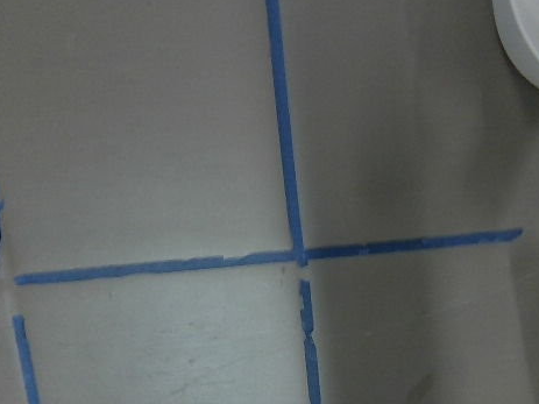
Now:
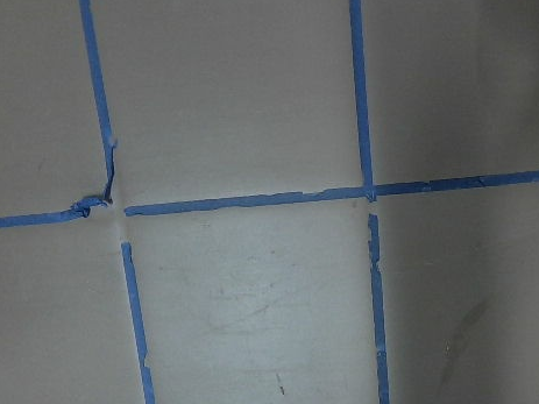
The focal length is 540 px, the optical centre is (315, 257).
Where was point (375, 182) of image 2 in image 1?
[306, 245]
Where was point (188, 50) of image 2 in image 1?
[87, 97]
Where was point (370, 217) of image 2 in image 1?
[302, 283]
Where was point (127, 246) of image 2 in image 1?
[19, 319]
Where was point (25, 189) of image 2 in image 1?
out of view
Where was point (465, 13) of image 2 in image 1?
[400, 59]
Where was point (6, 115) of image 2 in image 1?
out of view
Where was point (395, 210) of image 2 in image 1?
[329, 275]
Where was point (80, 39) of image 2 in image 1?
out of view
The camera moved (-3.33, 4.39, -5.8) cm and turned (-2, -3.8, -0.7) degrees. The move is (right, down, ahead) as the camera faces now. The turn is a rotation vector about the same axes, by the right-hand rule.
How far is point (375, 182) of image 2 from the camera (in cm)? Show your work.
Match in image 1: (306, 245)
Lens distortion: small
With the camera's turn undone = (306, 245) rotated by (2, 3.8, 0.7) degrees = (342, 226)
Disparity in y = 226 - 182 = 44 px
Pixels from centre = 226 - 257 = -31 px
Depth = (focal length * move down - pixels from centre * move ahead) / disparity = (540 * 4.39 - (-31) * (-5.8)) / 44 = (2370.6 - 179.8) / 44 = 2190.8 / 44 = 49.8 cm
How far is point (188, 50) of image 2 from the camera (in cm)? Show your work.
Match in image 1: (87, 97)
Lens distortion: small
With the camera's turn undone = (87, 97) rotated by (2, 3.8, 0.7) degrees = (128, 78)
Disparity in x = 128 - 188 = -60 px
Pixels from centre = 128 - 315 = -187 px
Depth = (focal length * move right - pixels from centre * move ahead) / disparity = (540 * (-3.33) - (-187) * (-5.8)) / (-60) = (-1798.2 - 1084.6) / (-60) = -2882.8 / (-60) = 48.0 cm
